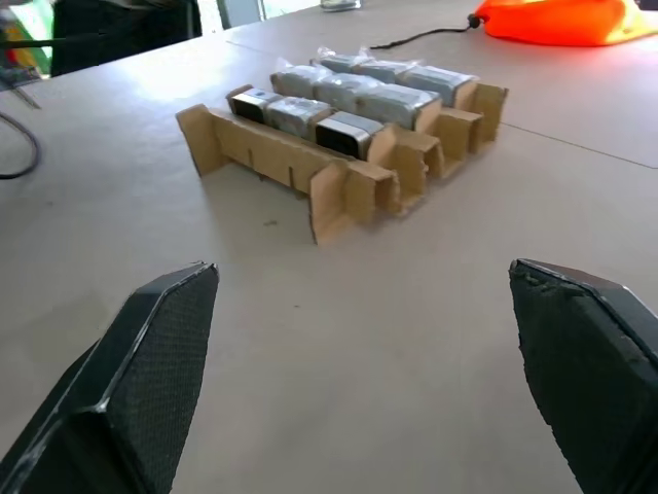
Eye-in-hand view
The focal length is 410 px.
How far off is the spot at pixel <403, 401> from whoever took this picture?
14.5 cm
Can you tell how far the spot at pixel <269, 334> is from the camera?
18.0 cm
What's the distance to the spot at pixel <485, 157> from the camera position?
28.5 cm
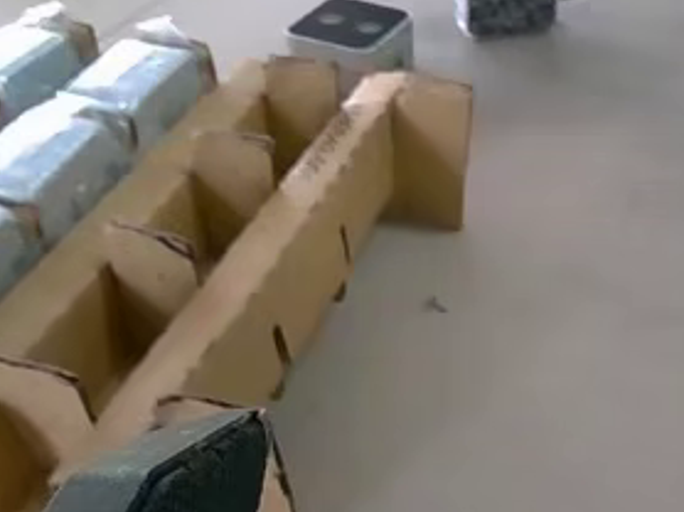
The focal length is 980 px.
How far off is the spot at pixel <321, 168> from whoever took this picture?
28.2 cm
Can you tell how far the spot at pixel <102, 486> is from the camera?
7.9 cm
What's the distance to the spot at pixel <493, 262> from the camera position?
30.1 cm
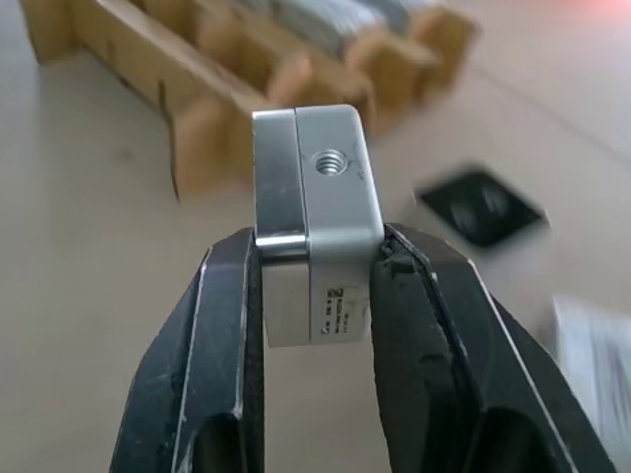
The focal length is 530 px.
How far off is the spot at pixel <461, 240> from whoever took this picture?
20.4 cm
Can you tell how far the spot at pixel <587, 334> is from the camera?
14.3 cm
What's the distance to the spot at pixel <625, 163> from the camera position?
25.3 cm
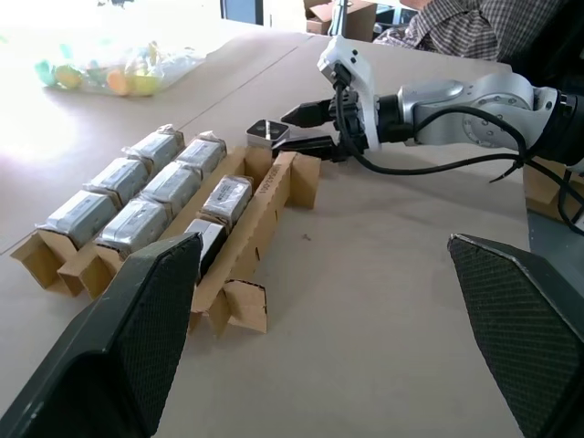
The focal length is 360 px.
How far off is the spot at pixel <355, 119> from whoever took this picture?
33.3 cm
Can you tell how far the spot at pixel <159, 405> is from the camera?
7.2 cm
What's the distance to the spot at pixel <252, 82> from the camera position?
52.4 cm
